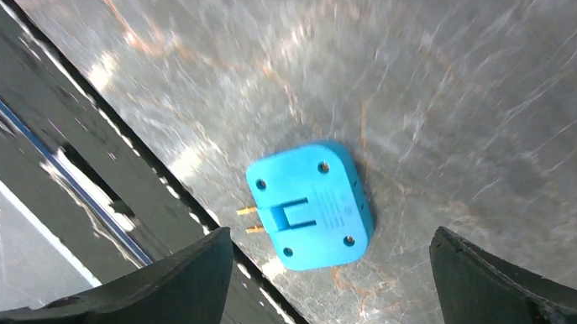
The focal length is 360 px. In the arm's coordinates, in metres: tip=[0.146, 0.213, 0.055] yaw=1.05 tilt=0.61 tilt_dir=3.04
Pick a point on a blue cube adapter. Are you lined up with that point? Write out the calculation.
Blue cube adapter: at (303, 180)
Spot straight below the gripper: (349, 207)
Error right in the picture: about -0.023 m
Error up in the picture: about 0.012 m
Picture right, in the arm's axes = (cos(yaw), sin(yaw)) = (cos(1.05), sin(1.05)) = (0.498, 0.867)
Picture up, in the arm's axes = (-sin(yaw), cos(yaw)) = (-0.867, 0.498)
Move = error right * picture right + error up * picture up = -0.023 * (0.498, 0.867) + 0.012 * (-0.867, 0.498) = (-0.022, -0.014) m
New position = tip + move = (0.146, 0.213) + (-0.022, -0.014) = (0.124, 0.199) m
Length of the move = sqrt((-0.022)^2 + (-0.014)^2) = 0.026 m
Lined up (within 0.02 m)? 0.026 >= 0.02, so no
